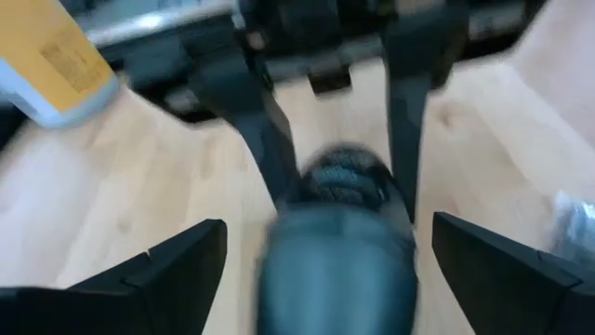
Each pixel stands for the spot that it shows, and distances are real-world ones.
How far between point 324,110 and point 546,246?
0.593ft

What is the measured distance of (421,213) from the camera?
18.5cm

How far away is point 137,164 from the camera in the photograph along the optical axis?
0.912 feet

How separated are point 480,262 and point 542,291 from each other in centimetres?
1.8

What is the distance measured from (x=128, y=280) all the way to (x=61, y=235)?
0.242 metres

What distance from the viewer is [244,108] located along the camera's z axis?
12.6 cm

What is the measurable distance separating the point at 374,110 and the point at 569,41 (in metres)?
0.178

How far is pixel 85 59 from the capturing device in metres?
0.337

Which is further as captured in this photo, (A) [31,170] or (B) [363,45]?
(A) [31,170]

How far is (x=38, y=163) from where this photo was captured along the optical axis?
0.315m

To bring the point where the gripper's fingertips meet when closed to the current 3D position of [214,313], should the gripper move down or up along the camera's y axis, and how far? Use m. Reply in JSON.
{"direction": "down", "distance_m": 0.064}

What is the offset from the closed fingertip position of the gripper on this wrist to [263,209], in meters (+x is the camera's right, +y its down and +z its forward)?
(-0.036, 0.009, 0.104)

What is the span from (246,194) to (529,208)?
18.0 centimetres

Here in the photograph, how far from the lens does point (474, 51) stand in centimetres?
14.7

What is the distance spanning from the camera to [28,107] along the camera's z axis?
1.071ft

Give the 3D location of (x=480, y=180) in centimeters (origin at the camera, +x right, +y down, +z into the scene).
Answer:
(11.5, 0.6, 19.0)

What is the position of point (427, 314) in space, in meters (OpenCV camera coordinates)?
(0.064, 0.072, 0.150)

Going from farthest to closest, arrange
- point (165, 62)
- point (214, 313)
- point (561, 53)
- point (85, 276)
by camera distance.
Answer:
point (561, 53), point (85, 276), point (214, 313), point (165, 62)

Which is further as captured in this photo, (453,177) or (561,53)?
(561,53)

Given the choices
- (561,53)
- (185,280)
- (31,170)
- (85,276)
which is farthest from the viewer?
(31,170)

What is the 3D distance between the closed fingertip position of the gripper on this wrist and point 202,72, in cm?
7.9

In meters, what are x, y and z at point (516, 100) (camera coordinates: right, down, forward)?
(0.164, -0.054, 0.226)

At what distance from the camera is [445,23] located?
105 millimetres

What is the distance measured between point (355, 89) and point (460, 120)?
94 millimetres

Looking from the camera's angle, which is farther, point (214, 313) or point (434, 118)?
point (434, 118)

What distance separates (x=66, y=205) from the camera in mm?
263

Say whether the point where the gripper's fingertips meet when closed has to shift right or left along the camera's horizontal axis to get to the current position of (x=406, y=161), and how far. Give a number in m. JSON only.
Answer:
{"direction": "right", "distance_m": 0.030}
